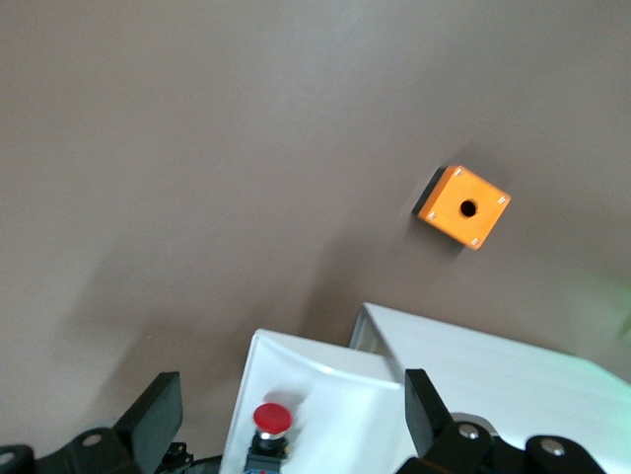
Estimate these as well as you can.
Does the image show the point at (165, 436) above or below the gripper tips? Below
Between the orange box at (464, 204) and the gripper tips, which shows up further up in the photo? The orange box at (464, 204)
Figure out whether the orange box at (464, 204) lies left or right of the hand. Right
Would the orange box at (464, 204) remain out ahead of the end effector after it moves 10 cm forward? Yes
